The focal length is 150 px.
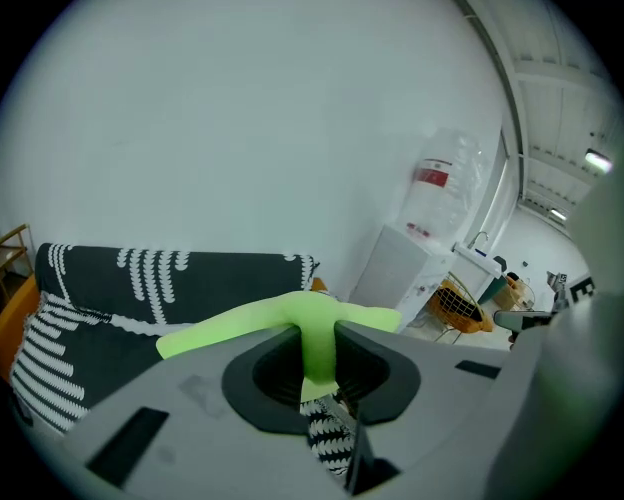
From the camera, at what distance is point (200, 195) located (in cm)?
38.0

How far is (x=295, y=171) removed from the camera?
0.44m

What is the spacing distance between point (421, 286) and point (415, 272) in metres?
0.12

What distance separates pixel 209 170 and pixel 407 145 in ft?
2.39

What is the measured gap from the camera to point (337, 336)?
0.09 meters

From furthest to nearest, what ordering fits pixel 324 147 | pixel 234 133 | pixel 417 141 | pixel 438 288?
pixel 438 288 > pixel 417 141 > pixel 324 147 > pixel 234 133

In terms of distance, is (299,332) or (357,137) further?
(357,137)

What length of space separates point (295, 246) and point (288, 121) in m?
0.42

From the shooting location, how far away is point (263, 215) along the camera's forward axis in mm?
480

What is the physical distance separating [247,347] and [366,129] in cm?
61.9

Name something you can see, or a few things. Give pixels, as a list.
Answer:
- green cloth (241, 327)

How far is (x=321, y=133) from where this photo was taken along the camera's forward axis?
0.39 m

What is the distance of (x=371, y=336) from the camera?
7.7 cm

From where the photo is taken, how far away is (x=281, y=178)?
436mm

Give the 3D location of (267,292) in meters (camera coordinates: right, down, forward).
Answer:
(-0.164, 0.157, 0.537)

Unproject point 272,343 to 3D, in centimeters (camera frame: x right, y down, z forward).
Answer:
(-2.2, 5.2, 7.5)

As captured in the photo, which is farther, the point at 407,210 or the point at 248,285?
the point at 407,210

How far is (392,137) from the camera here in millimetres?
453
